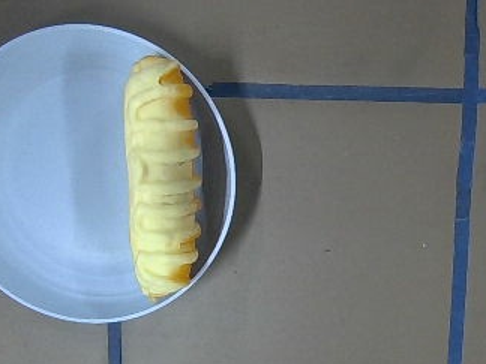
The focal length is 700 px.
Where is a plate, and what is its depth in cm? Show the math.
Location: (33, 179)
Endpoints: (87, 24), (87, 321)
Apparent span = 321 − 24 = 297 px
Physical span ≈ 20.0 cm
Depth = focal length × physical span / apparent span = 700 × 20.0 / 297 = 47.1 cm
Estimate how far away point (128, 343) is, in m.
0.508
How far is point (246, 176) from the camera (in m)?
0.485
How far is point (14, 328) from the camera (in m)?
0.511
